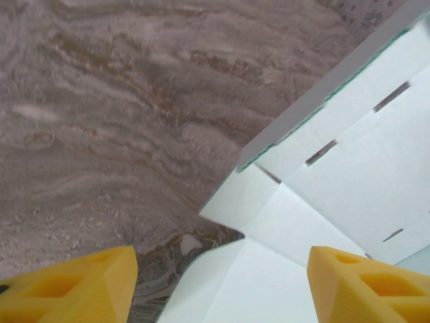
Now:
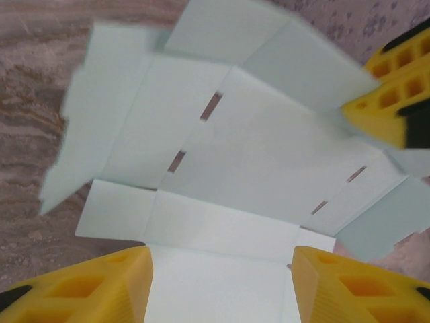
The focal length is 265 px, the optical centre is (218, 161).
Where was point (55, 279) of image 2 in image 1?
on the gripper
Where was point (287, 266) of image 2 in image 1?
hidden
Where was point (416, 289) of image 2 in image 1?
on the gripper
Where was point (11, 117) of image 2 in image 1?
[114, 80]
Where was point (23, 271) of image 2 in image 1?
[114, 222]
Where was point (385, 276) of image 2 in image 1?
on the gripper
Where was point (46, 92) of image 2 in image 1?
[143, 63]
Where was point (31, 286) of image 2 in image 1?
on the gripper
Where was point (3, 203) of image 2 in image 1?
[102, 157]
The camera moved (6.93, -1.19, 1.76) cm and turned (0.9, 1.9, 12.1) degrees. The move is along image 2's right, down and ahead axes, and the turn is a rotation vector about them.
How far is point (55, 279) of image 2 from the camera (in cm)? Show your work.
Match in image 1: it moves with the camera, so can't triangulate
Estimated depth: about 6.7 cm
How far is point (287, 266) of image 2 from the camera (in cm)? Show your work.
Match in image 1: hidden, so can't triangulate
Estimated depth: about 25.1 cm
